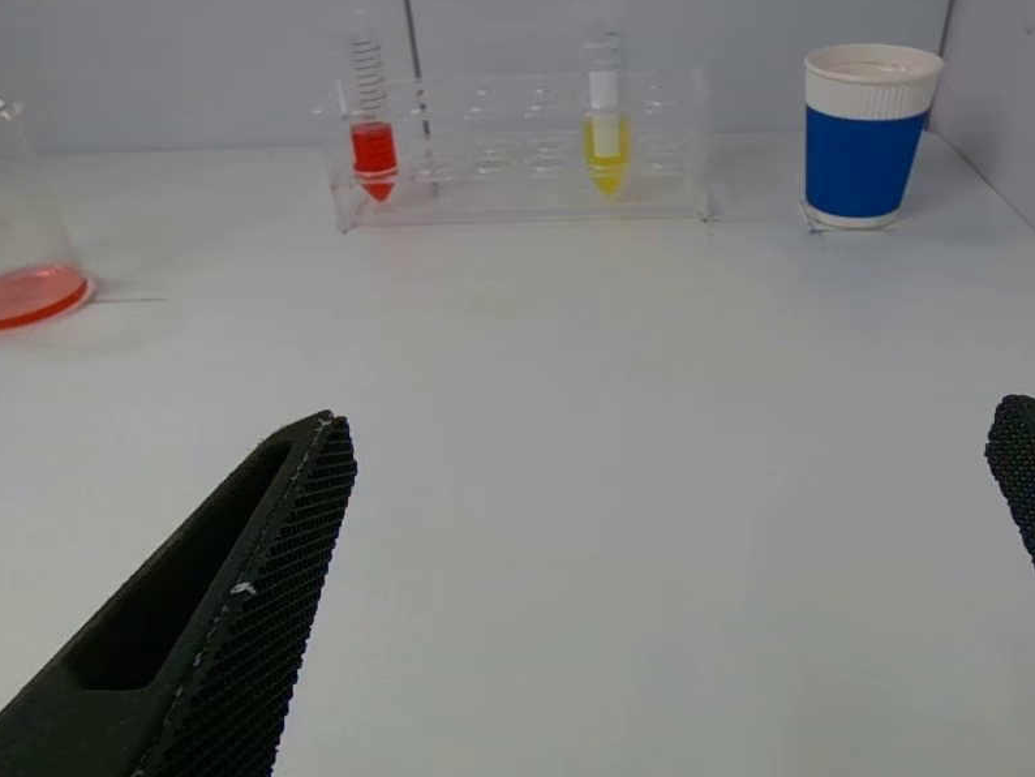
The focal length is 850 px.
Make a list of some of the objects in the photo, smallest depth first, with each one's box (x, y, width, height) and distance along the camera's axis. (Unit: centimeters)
- blue white paper cup: [804, 44, 140, 184]; 46.6 cm
- test tube: [583, 5, 47, 194]; 50.8 cm
- test tube: [349, 10, 49, 192]; 52.3 cm
- clear test tube rack: [319, 70, 390, 162]; 60.3 cm

